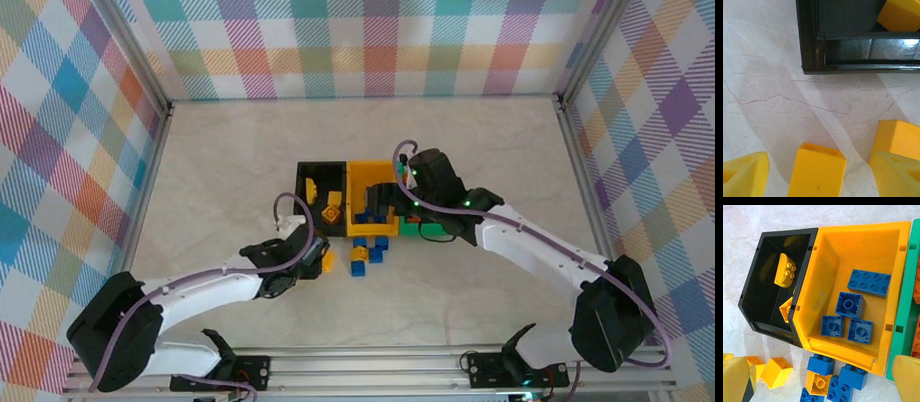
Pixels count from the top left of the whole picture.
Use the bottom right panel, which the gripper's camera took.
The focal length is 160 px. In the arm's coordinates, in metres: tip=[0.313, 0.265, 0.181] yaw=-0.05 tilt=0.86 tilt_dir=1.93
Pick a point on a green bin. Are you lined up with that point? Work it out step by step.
Green bin: pixel (904, 287)
Where the gripper would land if it went straight down: (862, 359)
Offset right in the image ≈ 0.057 m
Offset up in the image ≈ 0.071 m
Image right, in the arm's axes = (cos(yaw), sin(yaw)) = (cos(-0.05), sin(-0.05)) = (0.999, -0.050)
Image up, in the arm's axes = (-sin(yaw), cos(yaw)) = (0.050, 0.999)
Move = offset right × image right + offset up × image up = 0.057 × (0.999, -0.050) + 0.071 × (0.050, 0.999) = (0.060, 0.068) m
Target = tip + move = (0.313, 0.265) + (0.060, 0.068) = (0.373, 0.333) m
Distance to move = √(0.060² + 0.068²) = 0.091 m
Lined up (within 0.02 m)? 0.091 ≥ 0.02, so no
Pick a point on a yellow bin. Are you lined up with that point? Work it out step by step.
Yellow bin: pixel (860, 229)
Where the gripper would land if it went straight down: (862, 359)
Offset right in the image ≈ 0.020 m
Offset up in the image ≈ 0.156 m
Image right, in the arm's axes = (cos(yaw), sin(yaw)) = (cos(-0.05), sin(-0.05)) = (0.999, -0.050)
Image up, in the arm's axes = (-sin(yaw), cos(yaw)) = (0.050, 0.999)
Move = offset right × image right + offset up × image up = 0.020 × (0.999, -0.050) + 0.156 × (0.050, 0.999) = (0.028, 0.155) m
Target = tip + move = (0.313, 0.265) + (0.028, 0.155) = (0.341, 0.420) m
Distance to move = √(0.028² + 0.155²) = 0.158 m
Lined up (within 0.02 m)? 0.158 ≥ 0.02, so no
